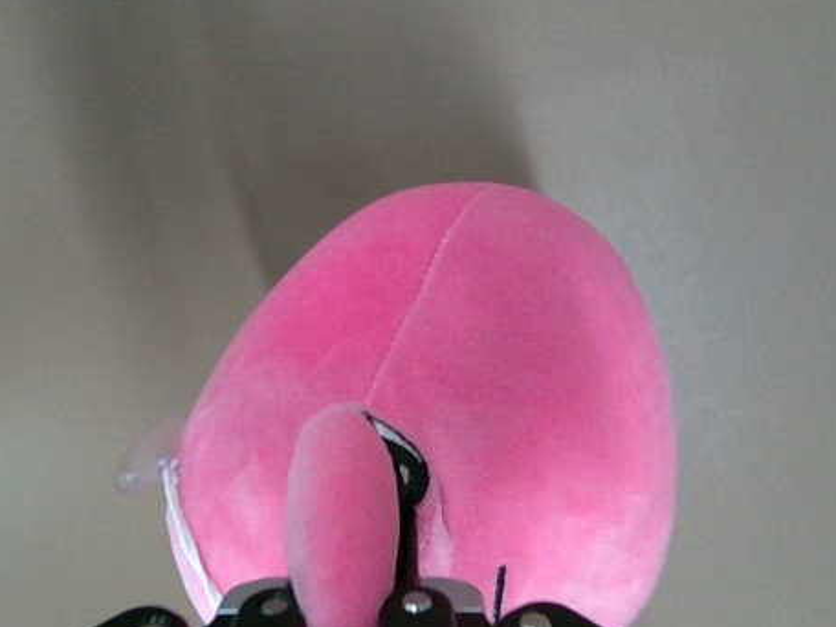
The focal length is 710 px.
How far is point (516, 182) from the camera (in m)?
0.429
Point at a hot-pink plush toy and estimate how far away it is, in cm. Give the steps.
Position in the image: (464, 314)
Opposite edges: (171, 536), (660, 356)
Apparent span = √((660 - 171)² + (536 - 356)²) = 521 px
Physical span ≈ 14.8 cm
Distance from the camera = focal length × physical span / apparent span = 710 × 14.8 / 521 = 20.2 cm
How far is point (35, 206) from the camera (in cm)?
48.7
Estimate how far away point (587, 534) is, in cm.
18.1
